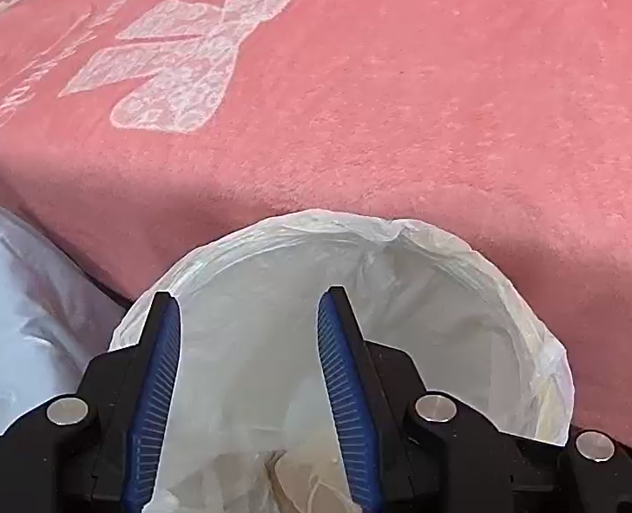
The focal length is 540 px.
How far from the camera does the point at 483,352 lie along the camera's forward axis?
30.8 cm

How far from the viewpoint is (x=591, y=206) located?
0.259 meters

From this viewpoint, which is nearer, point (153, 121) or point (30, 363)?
point (30, 363)

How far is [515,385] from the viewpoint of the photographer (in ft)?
0.864

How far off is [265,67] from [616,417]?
379 millimetres

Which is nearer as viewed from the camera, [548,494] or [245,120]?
[548,494]

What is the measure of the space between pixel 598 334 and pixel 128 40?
0.515 m

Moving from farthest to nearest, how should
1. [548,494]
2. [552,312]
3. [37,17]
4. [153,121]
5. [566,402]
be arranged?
[37,17] → [153,121] → [552,312] → [566,402] → [548,494]

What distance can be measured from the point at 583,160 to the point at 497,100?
7.4cm

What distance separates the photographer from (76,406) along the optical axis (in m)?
0.082

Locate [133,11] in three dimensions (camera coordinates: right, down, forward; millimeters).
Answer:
(-216, -291, 570)

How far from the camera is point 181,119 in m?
0.393

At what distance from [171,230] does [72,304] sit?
0.160 metres

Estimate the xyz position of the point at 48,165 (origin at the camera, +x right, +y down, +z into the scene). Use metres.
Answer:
(-0.242, -0.078, 0.439)

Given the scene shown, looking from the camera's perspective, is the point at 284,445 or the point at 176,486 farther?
the point at 284,445

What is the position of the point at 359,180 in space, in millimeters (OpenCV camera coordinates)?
(26, -45, 315)

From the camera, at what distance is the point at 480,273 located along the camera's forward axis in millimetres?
276

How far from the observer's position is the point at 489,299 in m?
0.276

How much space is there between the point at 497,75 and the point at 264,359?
266 millimetres

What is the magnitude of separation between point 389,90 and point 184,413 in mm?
262

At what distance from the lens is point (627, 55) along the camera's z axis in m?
0.309

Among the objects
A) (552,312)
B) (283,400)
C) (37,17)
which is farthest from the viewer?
(37,17)

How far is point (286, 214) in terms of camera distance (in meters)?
0.342
